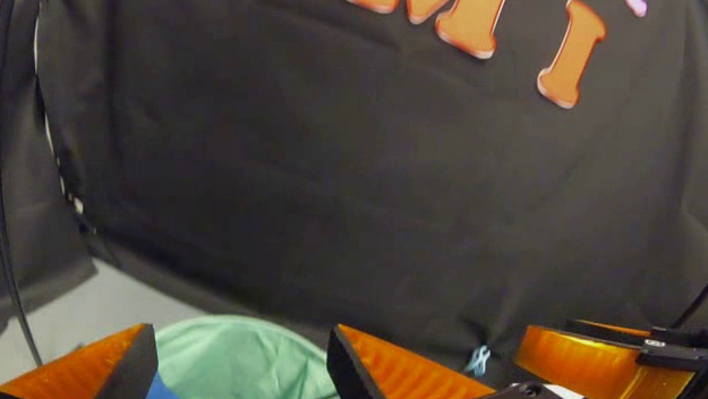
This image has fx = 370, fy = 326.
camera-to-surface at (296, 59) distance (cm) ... 66
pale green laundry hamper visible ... Yes.
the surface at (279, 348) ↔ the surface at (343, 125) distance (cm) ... 50
